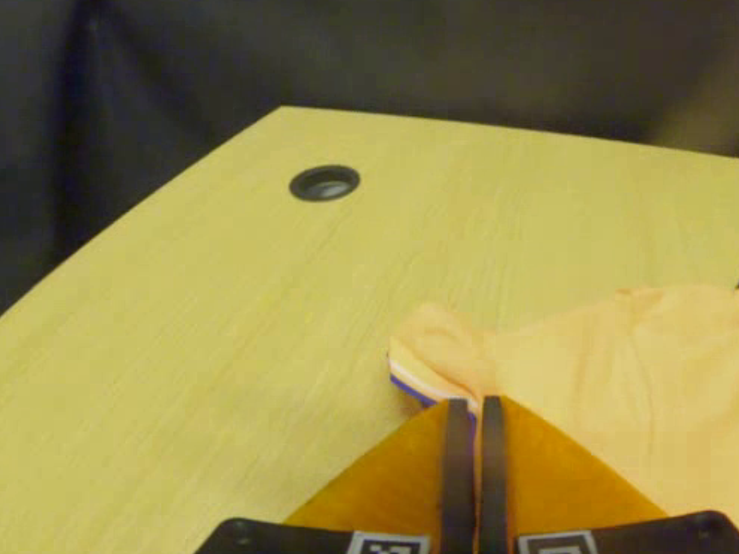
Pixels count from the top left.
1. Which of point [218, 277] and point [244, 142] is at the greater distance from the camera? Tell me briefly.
Of point [218, 277] and point [244, 142], the more remote from the camera is point [244, 142].
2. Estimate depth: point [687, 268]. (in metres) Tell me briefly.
From the viewpoint of this photo, point [687, 268] is 0.258 metres away.
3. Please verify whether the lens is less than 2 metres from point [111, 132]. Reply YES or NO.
YES
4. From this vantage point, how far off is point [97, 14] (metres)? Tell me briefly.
From the viewpoint of this photo, point [97, 14] is 0.620 metres away.
